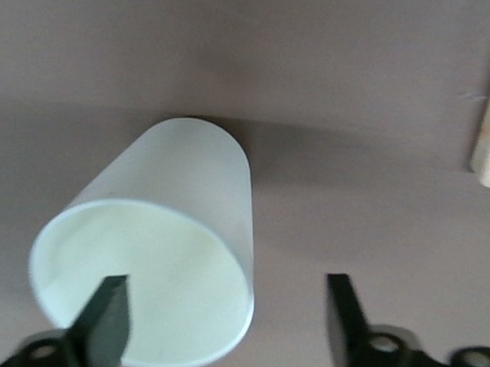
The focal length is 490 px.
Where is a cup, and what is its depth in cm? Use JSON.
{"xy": [187, 306], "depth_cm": 18.6}
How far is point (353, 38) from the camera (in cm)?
20.2
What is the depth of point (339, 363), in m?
0.127
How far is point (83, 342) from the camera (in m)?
0.118
